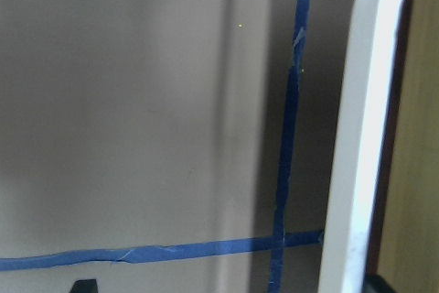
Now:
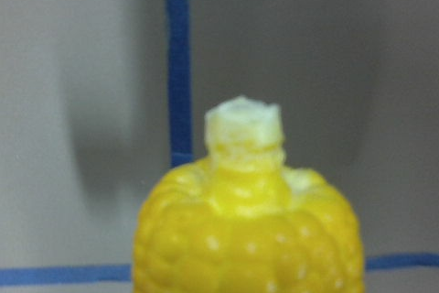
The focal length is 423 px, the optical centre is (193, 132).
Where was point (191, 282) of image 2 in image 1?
out of view
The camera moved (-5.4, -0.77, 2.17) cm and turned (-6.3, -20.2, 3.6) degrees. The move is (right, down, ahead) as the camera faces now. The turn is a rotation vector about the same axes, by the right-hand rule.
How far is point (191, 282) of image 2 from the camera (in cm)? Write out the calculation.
Match in image 1: out of view, so can't triangulate
Estimated depth ≈ 13.4 cm
